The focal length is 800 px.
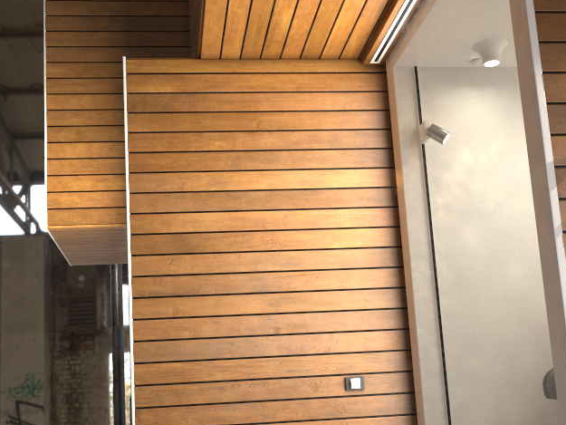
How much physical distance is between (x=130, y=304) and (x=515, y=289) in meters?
2.42

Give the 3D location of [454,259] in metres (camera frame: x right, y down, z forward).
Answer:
(1.08, 0.30, 5.07)

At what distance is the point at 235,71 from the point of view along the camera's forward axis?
5.37 m

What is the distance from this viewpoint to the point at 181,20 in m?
6.69

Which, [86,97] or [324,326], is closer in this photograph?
[324,326]

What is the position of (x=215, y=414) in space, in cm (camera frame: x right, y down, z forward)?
(-41, 123, 481)

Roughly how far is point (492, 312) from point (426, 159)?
106cm

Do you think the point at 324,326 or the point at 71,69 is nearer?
the point at 324,326

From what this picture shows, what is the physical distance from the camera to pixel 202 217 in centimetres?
510

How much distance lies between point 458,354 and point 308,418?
101 cm

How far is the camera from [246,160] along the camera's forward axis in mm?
5230

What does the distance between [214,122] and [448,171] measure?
5.09 feet

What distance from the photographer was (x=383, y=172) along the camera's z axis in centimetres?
534

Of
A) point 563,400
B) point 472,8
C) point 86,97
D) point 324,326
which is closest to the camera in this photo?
point 563,400

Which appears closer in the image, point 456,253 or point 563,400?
point 563,400

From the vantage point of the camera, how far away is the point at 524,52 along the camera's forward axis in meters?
3.42

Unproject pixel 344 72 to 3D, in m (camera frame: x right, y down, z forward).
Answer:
(0.41, -0.94, 5.49)

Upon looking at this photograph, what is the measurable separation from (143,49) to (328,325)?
9.59 feet

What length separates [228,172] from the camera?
17.1 ft

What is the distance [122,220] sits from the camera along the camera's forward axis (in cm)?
622

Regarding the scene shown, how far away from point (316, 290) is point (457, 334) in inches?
36.2

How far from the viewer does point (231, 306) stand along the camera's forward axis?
16.4ft

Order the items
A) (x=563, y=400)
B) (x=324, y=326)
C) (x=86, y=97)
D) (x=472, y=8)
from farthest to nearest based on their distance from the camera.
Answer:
(x=86, y=97) → (x=324, y=326) → (x=472, y=8) → (x=563, y=400)
